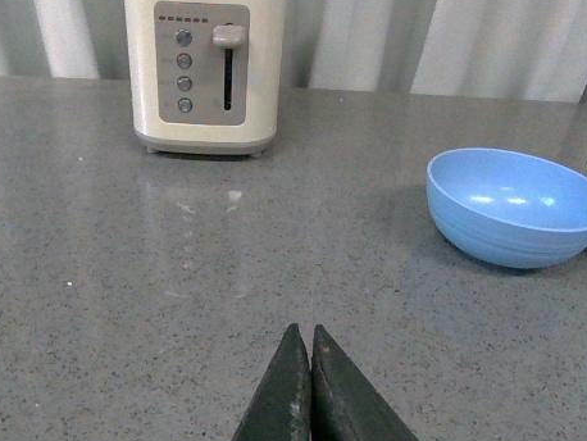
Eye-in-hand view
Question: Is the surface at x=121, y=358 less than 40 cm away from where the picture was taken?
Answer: Yes

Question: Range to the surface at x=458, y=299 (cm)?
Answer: 36.6 cm

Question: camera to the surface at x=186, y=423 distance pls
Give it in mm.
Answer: 255 mm

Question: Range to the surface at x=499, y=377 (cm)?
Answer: 30.5 cm

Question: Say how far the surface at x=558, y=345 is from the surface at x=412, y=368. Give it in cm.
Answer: 10.3 cm

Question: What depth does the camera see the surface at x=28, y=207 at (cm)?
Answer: 42.9 cm

